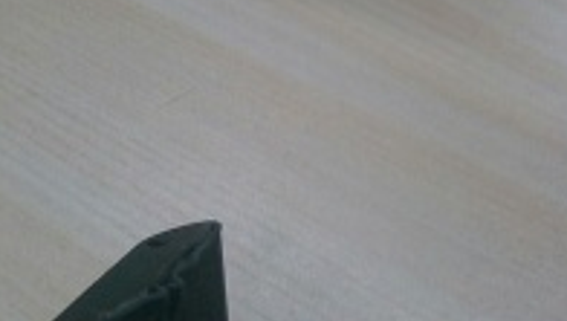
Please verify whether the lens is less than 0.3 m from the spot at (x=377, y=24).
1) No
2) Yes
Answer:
2
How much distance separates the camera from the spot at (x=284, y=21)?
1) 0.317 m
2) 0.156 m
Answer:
2
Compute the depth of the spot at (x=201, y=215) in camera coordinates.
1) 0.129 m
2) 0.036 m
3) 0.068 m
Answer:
1
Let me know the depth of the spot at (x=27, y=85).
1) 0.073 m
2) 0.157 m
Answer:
2
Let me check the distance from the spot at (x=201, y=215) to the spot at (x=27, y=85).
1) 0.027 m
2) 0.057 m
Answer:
2
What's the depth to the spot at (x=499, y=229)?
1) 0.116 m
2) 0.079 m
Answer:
1
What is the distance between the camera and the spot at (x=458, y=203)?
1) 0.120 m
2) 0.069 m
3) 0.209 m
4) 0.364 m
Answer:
1
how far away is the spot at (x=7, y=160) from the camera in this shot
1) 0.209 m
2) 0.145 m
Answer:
2
